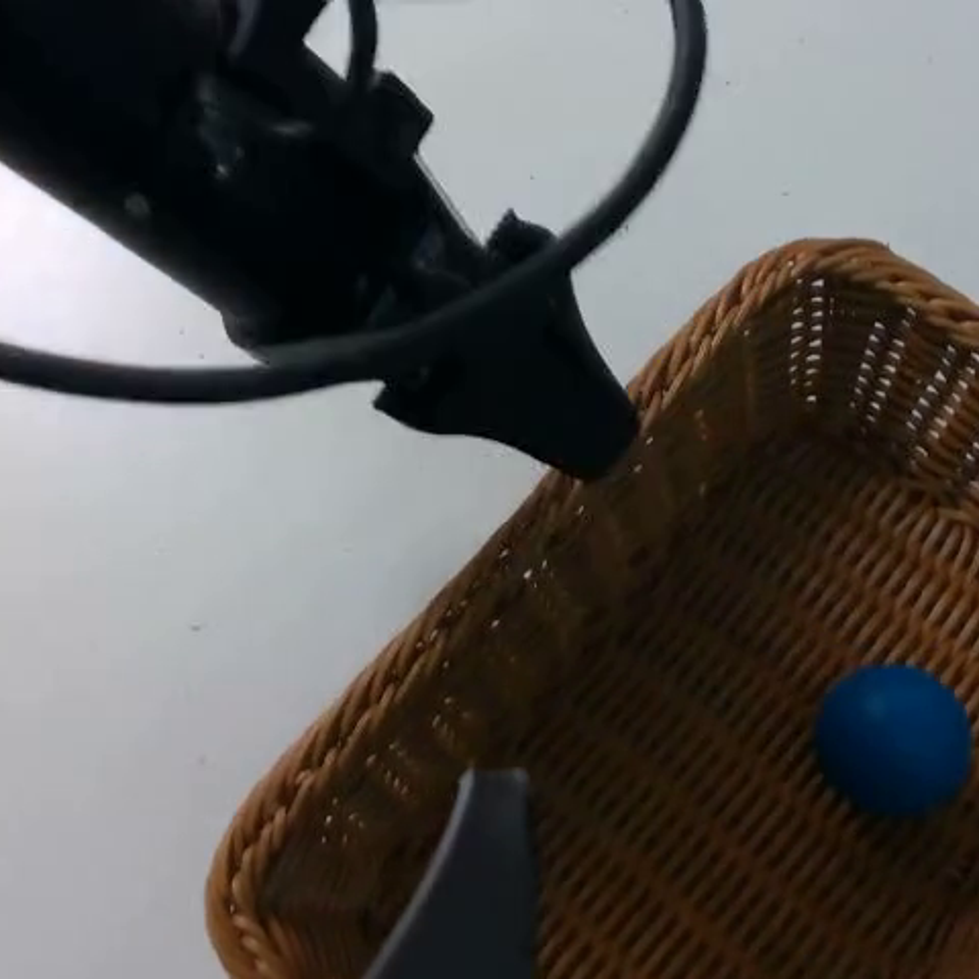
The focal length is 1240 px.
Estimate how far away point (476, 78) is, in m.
0.514
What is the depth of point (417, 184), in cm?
27.9
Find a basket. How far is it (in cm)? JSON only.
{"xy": [865, 478], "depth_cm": 42.9}
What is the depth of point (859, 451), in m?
0.433
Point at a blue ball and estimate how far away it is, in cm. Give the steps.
Pixel: (894, 733)
Edge pixels: (893, 665), (893, 814)
Size in the image = 814 - 665 = 149 px
True size ≈ 4.4 cm
Depth = focal length × true size / size in the image = 1240 × 4.4 / 149 = 36.6 cm
